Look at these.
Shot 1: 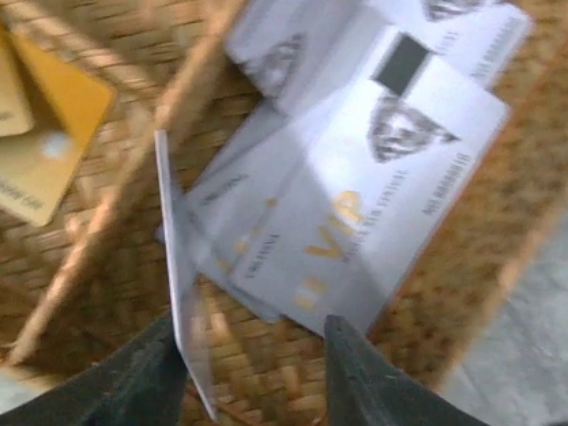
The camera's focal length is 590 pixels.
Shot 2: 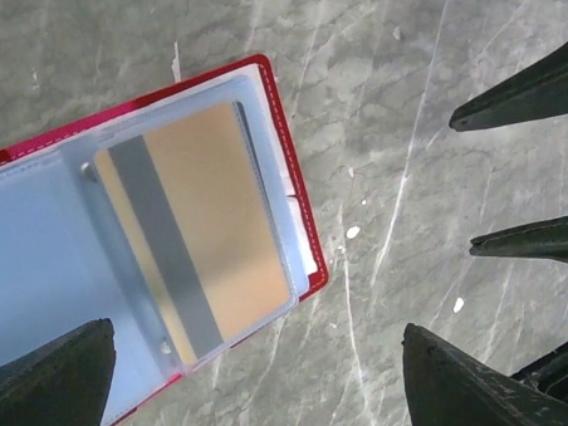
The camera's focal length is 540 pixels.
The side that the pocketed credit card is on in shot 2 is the left.
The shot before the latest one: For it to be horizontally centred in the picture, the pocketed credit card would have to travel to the left.
